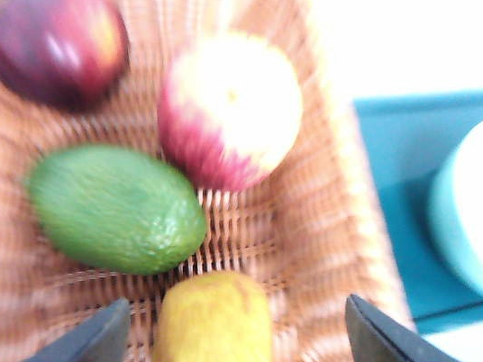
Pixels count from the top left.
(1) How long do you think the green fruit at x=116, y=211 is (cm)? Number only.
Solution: 8.5
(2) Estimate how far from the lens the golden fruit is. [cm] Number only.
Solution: 16.9
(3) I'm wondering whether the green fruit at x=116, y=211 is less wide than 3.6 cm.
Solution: no
